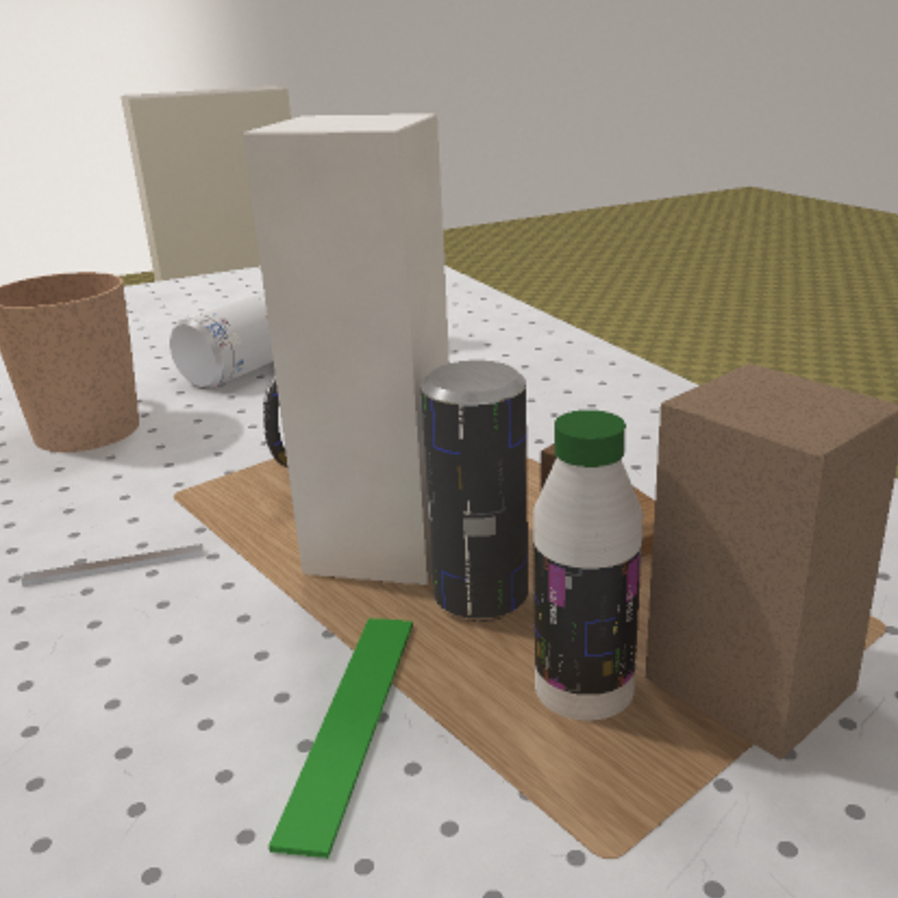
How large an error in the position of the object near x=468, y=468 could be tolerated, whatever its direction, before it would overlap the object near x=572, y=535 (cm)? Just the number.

4.0

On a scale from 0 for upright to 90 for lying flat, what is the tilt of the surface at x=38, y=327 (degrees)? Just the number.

3

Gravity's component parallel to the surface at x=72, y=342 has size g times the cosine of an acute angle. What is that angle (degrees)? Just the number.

4

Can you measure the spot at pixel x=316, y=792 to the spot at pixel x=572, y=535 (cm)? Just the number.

15.2

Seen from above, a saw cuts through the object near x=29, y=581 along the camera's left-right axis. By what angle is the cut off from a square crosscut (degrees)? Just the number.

77

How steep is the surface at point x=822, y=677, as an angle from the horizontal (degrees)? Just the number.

90

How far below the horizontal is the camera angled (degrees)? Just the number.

26

